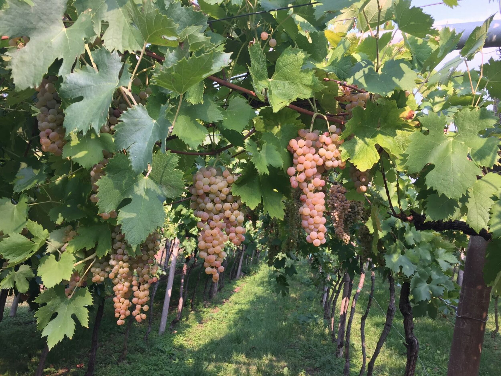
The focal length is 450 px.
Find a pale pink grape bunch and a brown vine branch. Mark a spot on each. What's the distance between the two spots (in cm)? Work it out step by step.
Pale pink grape bunch: at (216, 216), depth ≈ 87.3 cm
Brown vine branch: at (249, 92), depth ≈ 86.2 cm
Offset across the image ≈ 24.9 cm
Depth offset = 87.3 − 86.2 = 1.1 cm
Total distance = √(offset across the image² + depth offset²) = √(24.9² + 1.1²) = 24.9 cm
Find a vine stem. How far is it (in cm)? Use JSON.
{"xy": [137, 66], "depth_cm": 73.9}
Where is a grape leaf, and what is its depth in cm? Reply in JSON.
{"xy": [139, 194], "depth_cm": 79.4}
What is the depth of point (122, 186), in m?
0.80
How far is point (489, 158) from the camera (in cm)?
86.2
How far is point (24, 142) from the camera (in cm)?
124.3
